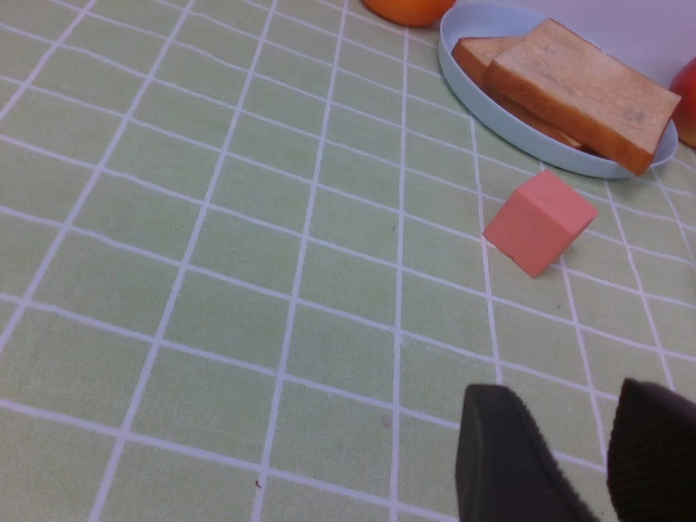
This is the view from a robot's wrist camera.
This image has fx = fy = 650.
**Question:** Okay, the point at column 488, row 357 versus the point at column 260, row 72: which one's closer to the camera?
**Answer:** The point at column 488, row 357

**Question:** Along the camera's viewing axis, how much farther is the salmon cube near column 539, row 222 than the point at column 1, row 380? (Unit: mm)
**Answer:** 124 mm

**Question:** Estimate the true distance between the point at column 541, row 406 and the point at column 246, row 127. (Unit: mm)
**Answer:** 195 mm

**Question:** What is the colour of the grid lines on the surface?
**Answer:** The grid lines are pale lavender.

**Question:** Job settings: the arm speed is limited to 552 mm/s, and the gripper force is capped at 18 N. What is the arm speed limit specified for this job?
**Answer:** 552 mm/s

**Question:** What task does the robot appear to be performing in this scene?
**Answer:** Tabletop object manipulation

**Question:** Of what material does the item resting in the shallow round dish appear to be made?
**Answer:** Bread, real or imitation

